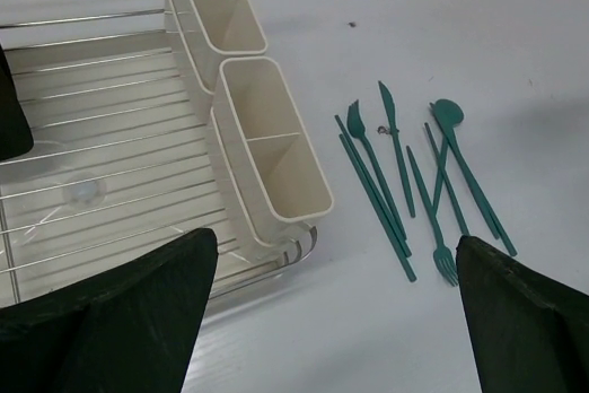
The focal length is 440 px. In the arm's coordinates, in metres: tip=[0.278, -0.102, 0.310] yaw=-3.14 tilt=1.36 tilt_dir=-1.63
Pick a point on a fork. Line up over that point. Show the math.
Fork: at (444, 259)
Spot straight below the gripper: (256, 350)
Error right in the image ~ 0.197 m
Error up in the image ~ 0.106 m
Image right, in the arm's axes = (cos(yaw), sin(yaw)) = (cos(-3.14), sin(-3.14)) = (-1.000, -0.002)
Image up, in the arm's axes = (-sin(yaw), cos(yaw)) = (0.002, -1.000)
Move = error right * image right + error up * image up = 0.197 * (-1.000, -0.002) + 0.106 * (0.002, -1.000) = (-0.197, -0.106) m
New position = tip + move = (0.278, -0.102) + (-0.197, -0.106) = (0.081, -0.208) m
Length of the move = sqrt((-0.197)**2 + (-0.106)**2) = 0.224 m
Already lined up (within 0.02 m)? 0.224 >= 0.02, so no
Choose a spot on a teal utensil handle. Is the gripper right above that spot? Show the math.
Teal utensil handle: at (438, 154)
Spot straight below the gripper: (256, 350)
Error right in the image ~ 0.199 m
Error up in the image ~ 0.242 m
Image right, in the arm's axes = (cos(yaw), sin(yaw)) = (cos(-3.14), sin(-3.14)) = (-1.000, -0.002)
Image up, in the arm's axes = (-sin(yaw), cos(yaw)) = (0.002, -1.000)
Move = error right * image right + error up * image up = 0.199 * (-1.000, -0.002) + 0.242 * (0.002, -1.000) = (-0.199, -0.242) m
New position = tip + move = (0.278, -0.102) + (-0.199, -0.242) = (0.079, -0.344) m
Length of the move = sqrt((-0.199)**2 + (-0.242)**2) = 0.313 m
Lined up (within 0.02 m)? 0.313 >= 0.02, so no
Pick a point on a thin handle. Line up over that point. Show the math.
Thin handle: at (413, 163)
Spot straight below the gripper: (256, 350)
Error right in the image ~ 0.164 m
Error up in the image ~ 0.222 m
Image right, in the arm's axes = (cos(yaw), sin(yaw)) = (cos(-3.14), sin(-3.14)) = (-1.000, -0.002)
Image up, in the arm's axes = (-sin(yaw), cos(yaw)) = (0.002, -1.000)
Move = error right * image right + error up * image up = 0.164 * (-1.000, -0.002) + 0.222 * (0.002, -1.000) = (-0.164, -0.222) m
New position = tip + move = (0.278, -0.102) + (-0.164, -0.222) = (0.114, -0.324) m
Length of the move = sqrt((-0.164)**2 + (-0.222)**2) = 0.276 m
Already lined up (within 0.02 m)? 0.276 >= 0.02, so no
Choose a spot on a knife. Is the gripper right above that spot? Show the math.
Knife: at (386, 93)
Spot straight below the gripper: (256, 350)
Error right in the image ~ 0.132 m
Error up in the image ~ 0.320 m
Image right, in the arm's axes = (cos(yaw), sin(yaw)) = (cos(-3.14), sin(-3.14)) = (-1.000, -0.002)
Image up, in the arm's axes = (-sin(yaw), cos(yaw)) = (0.002, -1.000)
Move = error right * image right + error up * image up = 0.132 * (-1.000, -0.002) + 0.320 * (0.002, -1.000) = (-0.131, -0.320) m
New position = tip + move = (0.278, -0.102) + (-0.131, -0.320) = (0.147, -0.422) m
Length of the move = sqrt((-0.131)**2 + (-0.320)**2) = 0.346 m
Lined up (within 0.02 m)? 0.346 >= 0.02, so no
